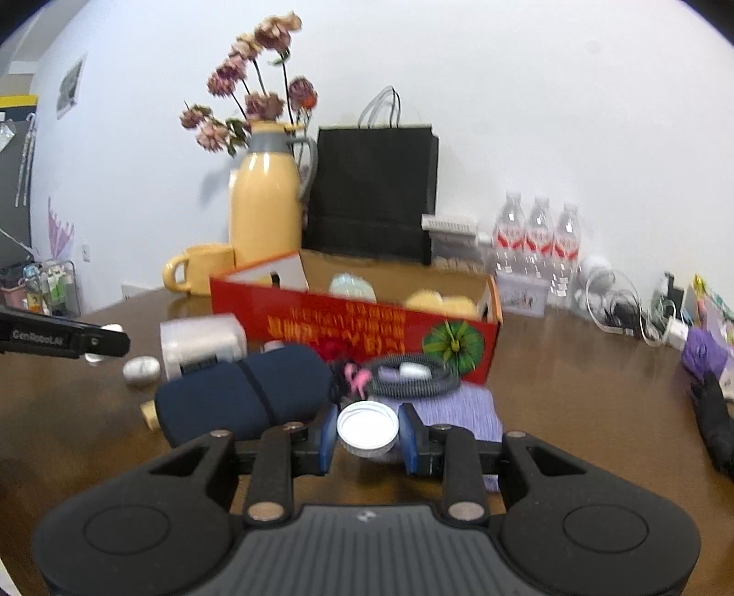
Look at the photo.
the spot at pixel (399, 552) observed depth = 46 mm
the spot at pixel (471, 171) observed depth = 660 mm
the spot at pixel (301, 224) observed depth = 639 mm
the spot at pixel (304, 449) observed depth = 94 mm
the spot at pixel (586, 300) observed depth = 611 mm
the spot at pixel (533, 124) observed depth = 574 mm
